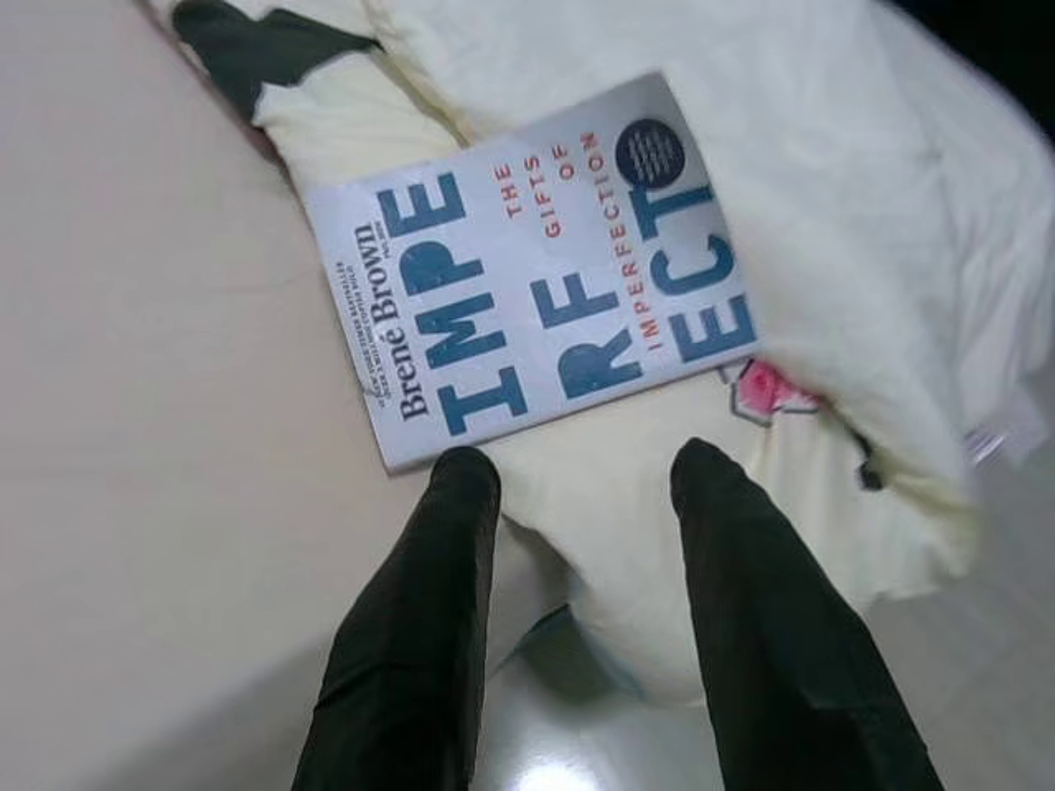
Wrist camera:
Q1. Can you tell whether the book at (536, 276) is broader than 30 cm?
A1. No.

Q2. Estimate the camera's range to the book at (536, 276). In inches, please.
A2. The z-distance from the camera to the book at (536, 276) is 13.0 in.

